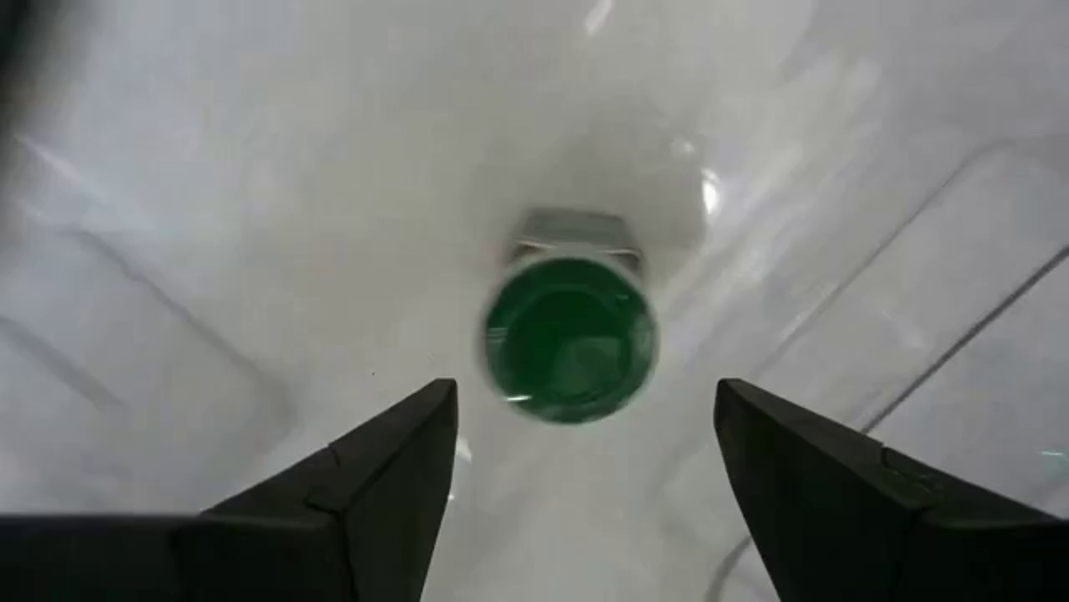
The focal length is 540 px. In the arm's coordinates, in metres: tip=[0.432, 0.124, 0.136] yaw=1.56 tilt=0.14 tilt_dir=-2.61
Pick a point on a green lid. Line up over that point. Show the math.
Green lid: pixel (570, 331)
Spot straight below the gripper: (587, 354)
Gap right in the image ~ -0.004 m
Gap up in the image ~ 0.006 m
Image right, in the arm's axes = (cos(yaw), sin(yaw)) = (cos(1.56), sin(1.56)) = (0.011, 1.000)
Image up, in the arm's axes = (-sin(yaw), cos(yaw)) = (-1.000, 0.011)
Move = gap right * image right + gap up * image up = -0.004 * (0.011, 1.000) + 0.006 * (-1.000, 0.011) = (-0.006, -0.004) m
New position = tip + move = (0.432, 0.124) + (-0.006, -0.004) = (0.426, 0.120) m
Distance to move = sqrt((-0.006)**2 + (-0.004)**2) = 0.007 m
Lined up to begin with (within 0.02 m)? 0.007 < 0.02, so yes
